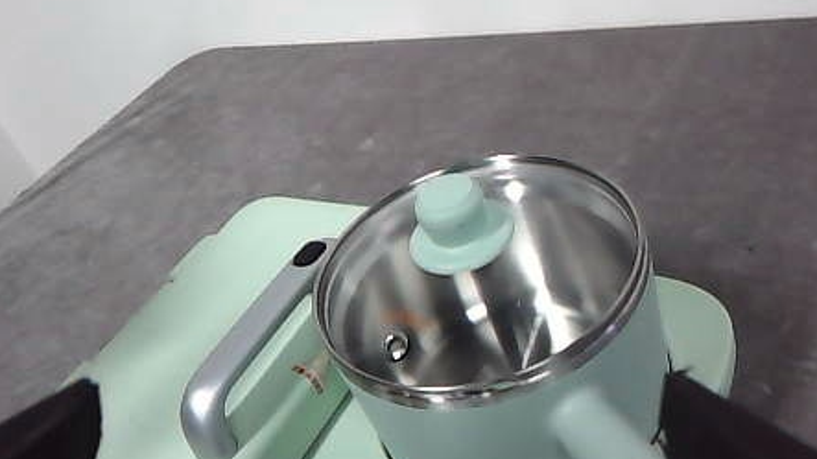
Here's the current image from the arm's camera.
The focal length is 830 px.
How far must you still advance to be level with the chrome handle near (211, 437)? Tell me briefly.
23.8 cm.

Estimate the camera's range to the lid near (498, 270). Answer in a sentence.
It's about 36.3 cm away.

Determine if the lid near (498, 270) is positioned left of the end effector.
Nope.

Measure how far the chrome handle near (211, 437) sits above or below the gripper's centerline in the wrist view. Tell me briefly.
Just 18.5 cm down.

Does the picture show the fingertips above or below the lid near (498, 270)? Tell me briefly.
The fingertips appear below the lid near (498, 270) in the picture.

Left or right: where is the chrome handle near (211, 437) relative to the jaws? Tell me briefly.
Left, no doubt.

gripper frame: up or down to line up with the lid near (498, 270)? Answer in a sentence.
Shift down.

